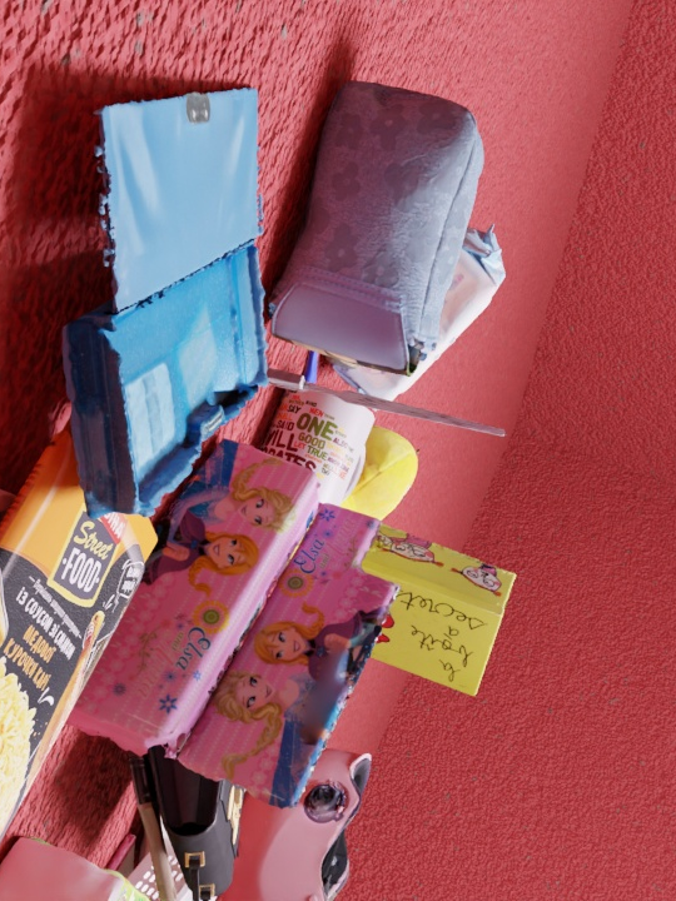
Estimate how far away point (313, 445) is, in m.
0.88
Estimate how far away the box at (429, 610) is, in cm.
115.9
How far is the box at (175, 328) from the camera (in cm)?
56.5
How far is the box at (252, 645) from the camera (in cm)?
71.4
